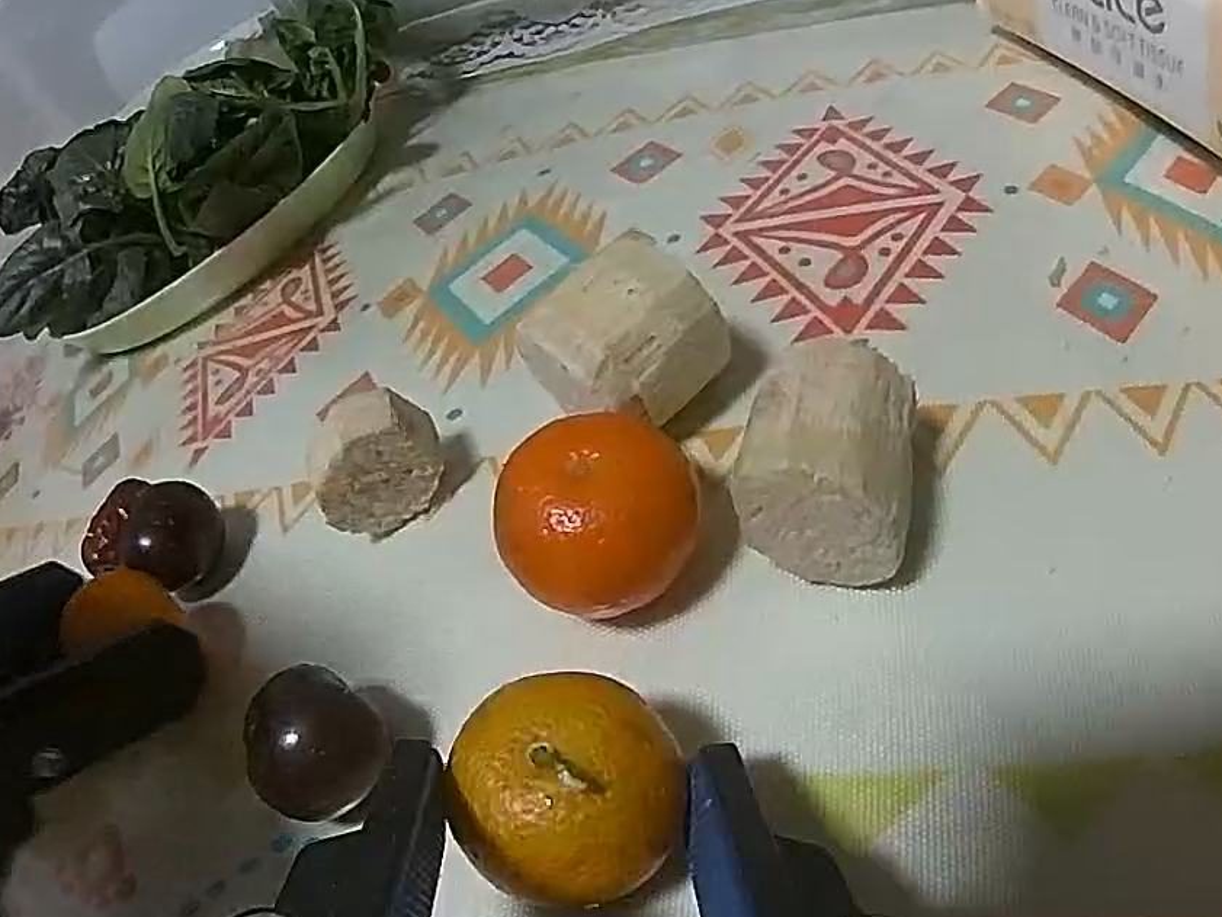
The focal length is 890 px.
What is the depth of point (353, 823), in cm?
15.4
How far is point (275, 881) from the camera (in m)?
0.15
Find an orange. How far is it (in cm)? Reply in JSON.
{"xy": [565, 775], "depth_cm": 10.8}
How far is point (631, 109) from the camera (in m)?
0.28
